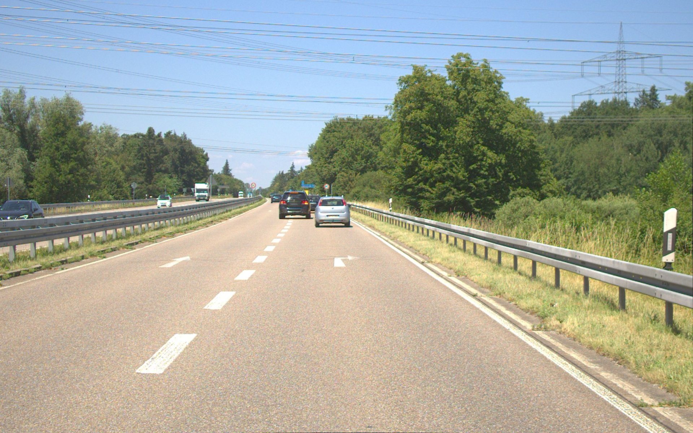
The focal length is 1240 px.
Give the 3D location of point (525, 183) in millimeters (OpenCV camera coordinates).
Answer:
(11589, -1831, 79001)

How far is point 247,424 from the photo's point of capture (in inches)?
329

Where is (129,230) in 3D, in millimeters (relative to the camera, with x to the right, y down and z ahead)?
(-7214, 595, 41455)

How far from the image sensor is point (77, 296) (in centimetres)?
1841

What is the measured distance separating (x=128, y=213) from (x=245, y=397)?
32655 mm

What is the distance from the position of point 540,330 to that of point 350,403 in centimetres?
539

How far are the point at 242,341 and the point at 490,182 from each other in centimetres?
6473

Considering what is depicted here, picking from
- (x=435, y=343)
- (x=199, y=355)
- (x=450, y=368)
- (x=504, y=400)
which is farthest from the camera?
(x=435, y=343)

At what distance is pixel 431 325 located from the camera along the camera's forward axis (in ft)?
47.7

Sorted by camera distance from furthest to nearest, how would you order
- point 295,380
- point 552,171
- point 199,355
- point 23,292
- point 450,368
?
point 552,171 → point 23,292 → point 199,355 → point 450,368 → point 295,380

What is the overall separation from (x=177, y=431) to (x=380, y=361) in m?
3.68

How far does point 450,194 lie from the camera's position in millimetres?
77480

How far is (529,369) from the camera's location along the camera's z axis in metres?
10.9

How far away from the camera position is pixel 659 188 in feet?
135

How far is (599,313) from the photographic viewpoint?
14.9m

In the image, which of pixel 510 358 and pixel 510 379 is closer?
pixel 510 379

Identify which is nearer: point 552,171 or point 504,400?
point 504,400

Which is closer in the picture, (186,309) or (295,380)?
(295,380)

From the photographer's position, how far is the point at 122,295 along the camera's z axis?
60.7ft

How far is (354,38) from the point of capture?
57756mm

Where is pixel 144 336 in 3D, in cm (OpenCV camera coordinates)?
(-216, 134, 1337)

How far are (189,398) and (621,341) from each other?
478 cm

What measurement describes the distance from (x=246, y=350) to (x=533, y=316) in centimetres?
488
